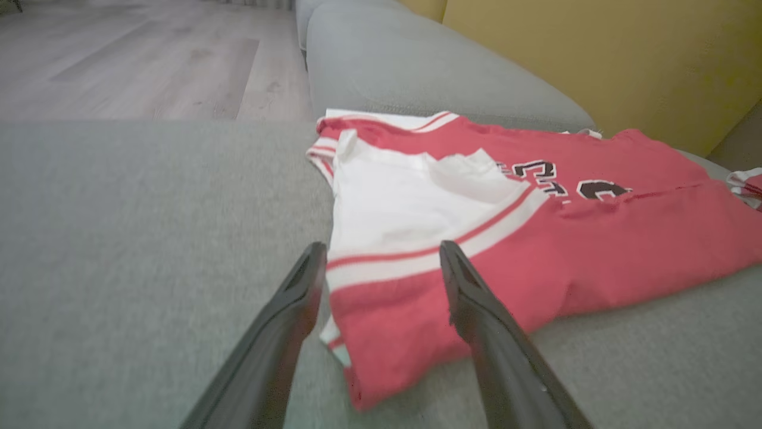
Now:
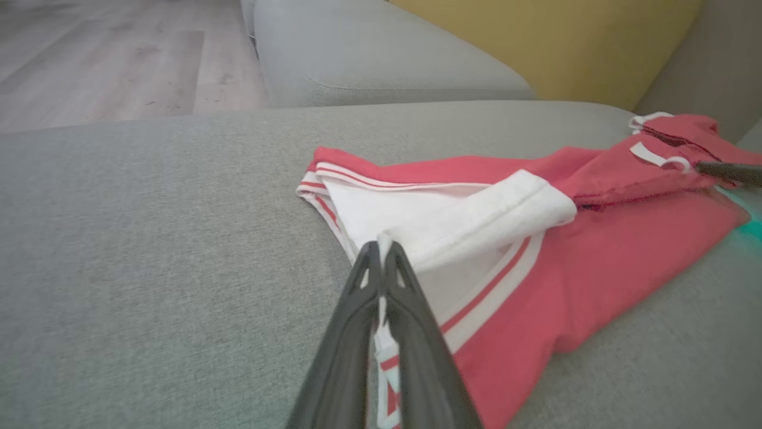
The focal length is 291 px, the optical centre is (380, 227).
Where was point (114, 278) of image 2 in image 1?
[87, 335]
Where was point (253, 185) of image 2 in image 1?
[286, 216]
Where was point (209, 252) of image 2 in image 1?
[216, 310]
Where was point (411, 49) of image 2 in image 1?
[467, 72]
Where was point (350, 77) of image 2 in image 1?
[401, 95]
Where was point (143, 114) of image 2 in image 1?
[190, 113]
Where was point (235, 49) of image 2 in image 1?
[285, 59]
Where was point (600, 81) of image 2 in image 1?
[674, 124]
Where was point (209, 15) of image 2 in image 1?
[265, 26]
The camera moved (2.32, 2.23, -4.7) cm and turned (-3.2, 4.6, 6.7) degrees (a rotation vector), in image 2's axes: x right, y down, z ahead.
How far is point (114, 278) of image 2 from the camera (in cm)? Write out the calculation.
Same point in image 1: (87, 335)
Lens distortion: too large to triangulate
Depth ~ 14.6 cm
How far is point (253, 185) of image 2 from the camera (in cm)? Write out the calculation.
Same point in image 1: (286, 216)
Lens distortion: small
Corrected for the turn = (286, 216) rotated by (3.2, -4.6, -6.7) degrees = (258, 212)
Disparity in y = 212 - 185 = 27 px
Pixels from centre = 212 - 227 = -15 px
Depth = (focal length * move down - pixels from centre * move ahead) / disparity = (291 * 2.23 - (-15) * (-4.7)) / 27 = (648.93 - 70.5) / 27 = 578.43 / 27 = 21.4 cm
